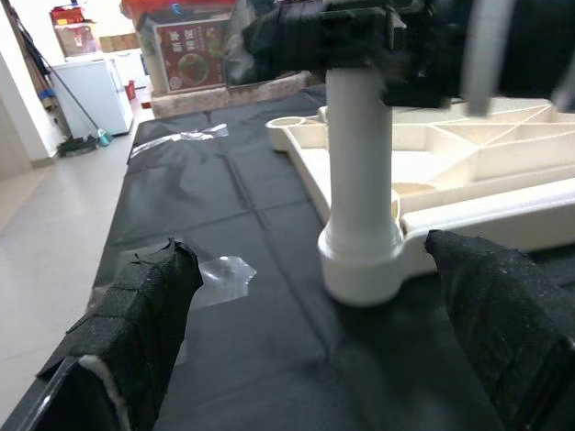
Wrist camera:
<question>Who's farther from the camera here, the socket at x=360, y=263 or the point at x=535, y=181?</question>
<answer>the point at x=535, y=181</answer>
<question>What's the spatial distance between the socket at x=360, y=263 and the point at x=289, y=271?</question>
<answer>7.6 cm</answer>
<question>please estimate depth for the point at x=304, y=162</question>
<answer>40.3 cm</answer>
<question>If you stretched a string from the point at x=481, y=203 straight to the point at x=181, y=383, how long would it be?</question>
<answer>22.5 cm</answer>
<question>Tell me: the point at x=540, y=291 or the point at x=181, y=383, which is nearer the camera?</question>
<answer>the point at x=540, y=291</answer>
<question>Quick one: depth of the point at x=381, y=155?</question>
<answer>19.8 cm</answer>
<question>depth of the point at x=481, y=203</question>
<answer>26.0 cm</answer>
